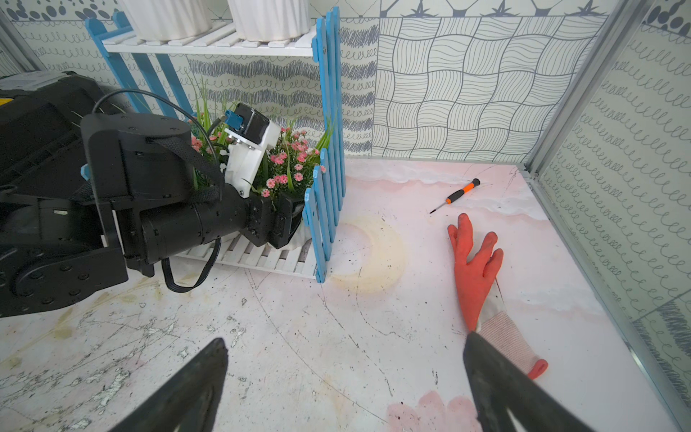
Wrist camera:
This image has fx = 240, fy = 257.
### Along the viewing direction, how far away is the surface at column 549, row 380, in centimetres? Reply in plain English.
Somewhere near 28.8 centimetres.

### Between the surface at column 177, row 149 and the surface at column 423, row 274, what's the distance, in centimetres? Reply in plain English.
About 35.4 centimetres, straight-line.

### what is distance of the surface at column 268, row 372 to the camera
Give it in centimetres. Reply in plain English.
It's 30.2 centimetres away.

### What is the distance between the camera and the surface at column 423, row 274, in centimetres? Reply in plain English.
Looks like 38.8 centimetres.

